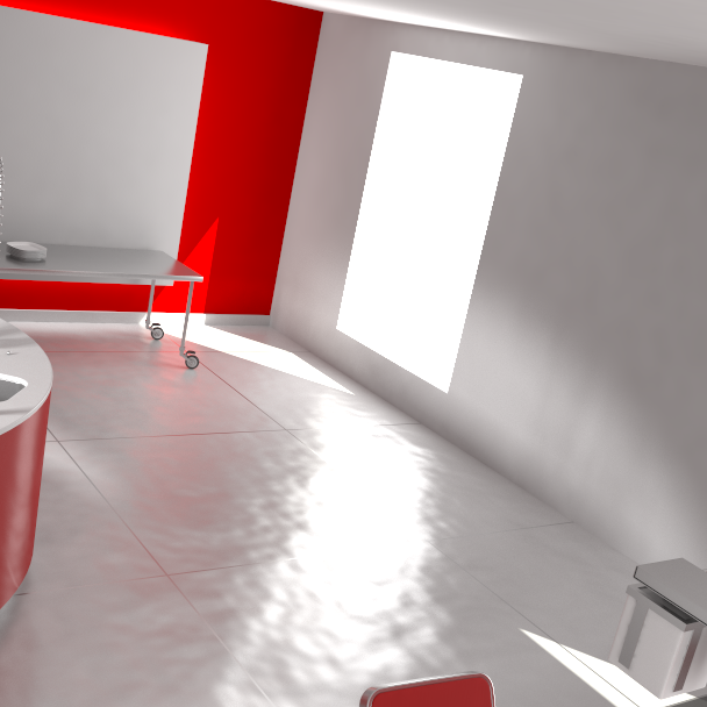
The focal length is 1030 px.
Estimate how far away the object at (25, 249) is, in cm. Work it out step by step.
Edges: (7, 250), (47, 251)
True size ≈ 26.1 cm
Apparent size = √((47 − 7)² + (251 − 250)²) = 40 px
Distance = focal length × true size / apparent size = 1030 × 26.1 / 40 = 672.1 cm
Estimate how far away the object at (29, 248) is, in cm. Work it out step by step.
Edges: (7, 245), (46, 249)
True size ≈ 25.9 cm
Apparent size = √((46 − 7)² + (249 − 245)²) = 39 px
Distance = focal length × true size / apparent size = 1030 × 25.9 / 39 = 684.0 cm
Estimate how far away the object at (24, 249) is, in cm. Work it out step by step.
Edges: (7, 247), (46, 249)
True size ≈ 26.0 cm
Apparent size = √((46 − 7)² + (249 − 247)²) = 39 px
Distance = focal length × true size / apparent size = 1030 × 26.0 / 39 = 686.7 cm
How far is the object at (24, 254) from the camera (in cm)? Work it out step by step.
Edges: (7, 254), (46, 255)
True size ≈ 25.8 cm
Apparent size = √((46 − 7)² + (255 − 254)²) = 39 px
Distance = focal length × true size / apparent size = 1030 × 25.8 / 39 = 681.4 cm
